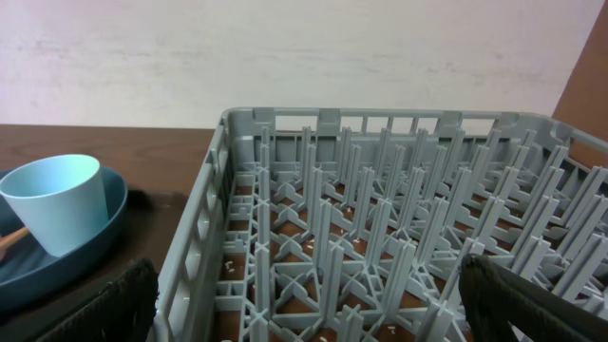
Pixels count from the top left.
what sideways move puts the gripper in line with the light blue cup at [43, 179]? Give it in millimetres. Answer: left: 255
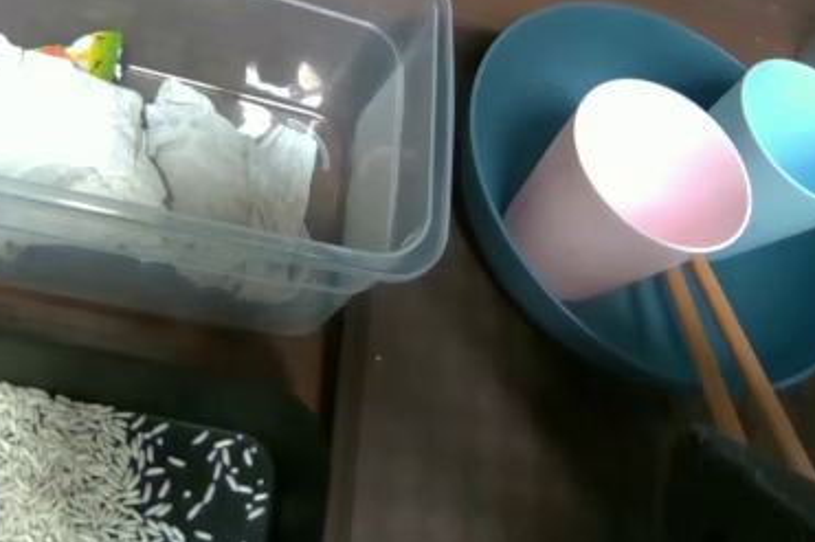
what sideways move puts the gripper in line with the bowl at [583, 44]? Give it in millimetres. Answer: right: 138
